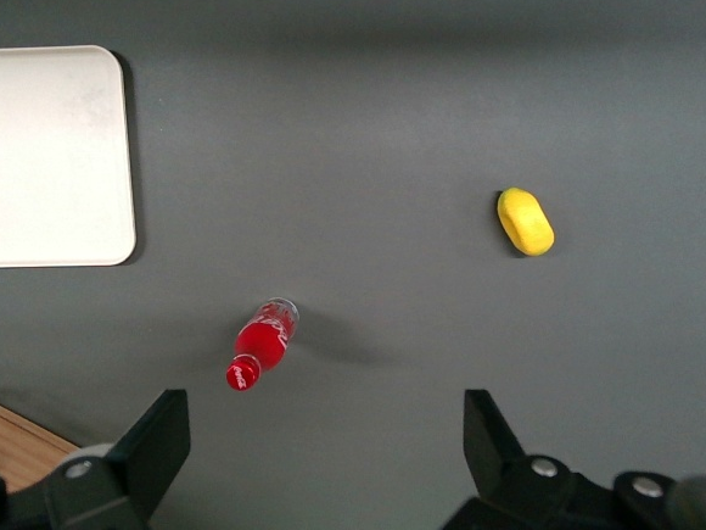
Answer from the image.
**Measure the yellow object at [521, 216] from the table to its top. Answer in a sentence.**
Its top is 5.5 cm up.

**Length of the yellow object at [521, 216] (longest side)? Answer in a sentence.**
It's about 8.6 cm long.

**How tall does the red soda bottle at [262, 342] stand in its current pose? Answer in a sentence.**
I'd say 19.2 cm.

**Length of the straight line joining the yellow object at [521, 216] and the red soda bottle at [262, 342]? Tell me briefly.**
About 32.0 cm apart.

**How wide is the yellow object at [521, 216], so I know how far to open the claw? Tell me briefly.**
About 4.8 cm, judging by the image.

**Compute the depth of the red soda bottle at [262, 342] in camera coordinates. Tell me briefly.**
Approximately 47.4 cm.

